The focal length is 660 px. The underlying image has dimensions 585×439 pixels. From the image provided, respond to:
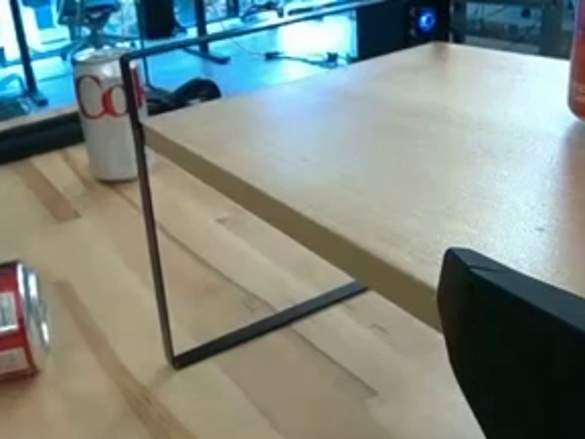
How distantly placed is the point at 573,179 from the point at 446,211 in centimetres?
4.7

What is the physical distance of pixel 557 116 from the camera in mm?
287

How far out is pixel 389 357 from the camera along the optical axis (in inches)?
14.96

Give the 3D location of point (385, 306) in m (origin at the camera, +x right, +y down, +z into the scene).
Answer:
(0.053, 0.052, 0.415)

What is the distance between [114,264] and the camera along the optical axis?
489 mm

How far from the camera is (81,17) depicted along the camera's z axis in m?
3.777

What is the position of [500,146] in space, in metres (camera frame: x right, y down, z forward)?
(0.076, -0.028, 0.262)

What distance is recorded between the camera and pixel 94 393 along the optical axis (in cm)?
36.7

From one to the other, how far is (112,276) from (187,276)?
5.9 cm

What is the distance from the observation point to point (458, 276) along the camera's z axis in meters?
0.119

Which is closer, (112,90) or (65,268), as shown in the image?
(65,268)

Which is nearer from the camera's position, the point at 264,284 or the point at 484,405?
the point at 484,405

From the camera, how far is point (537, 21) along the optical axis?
11.778 feet

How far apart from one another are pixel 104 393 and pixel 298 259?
6.53 inches

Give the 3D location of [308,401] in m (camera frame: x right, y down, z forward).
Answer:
(0.006, 0.094, 0.354)

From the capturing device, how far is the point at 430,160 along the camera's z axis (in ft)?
0.836

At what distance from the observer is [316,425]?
13.41 inches

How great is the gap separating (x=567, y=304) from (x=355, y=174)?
0.155 metres

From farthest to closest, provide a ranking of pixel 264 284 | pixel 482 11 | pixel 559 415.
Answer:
pixel 482 11 > pixel 264 284 > pixel 559 415

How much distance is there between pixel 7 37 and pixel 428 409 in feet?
12.569

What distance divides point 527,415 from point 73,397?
0.316 m

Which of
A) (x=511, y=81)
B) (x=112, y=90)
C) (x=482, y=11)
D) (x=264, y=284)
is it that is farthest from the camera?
(x=482, y=11)

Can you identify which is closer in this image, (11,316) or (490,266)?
(490,266)
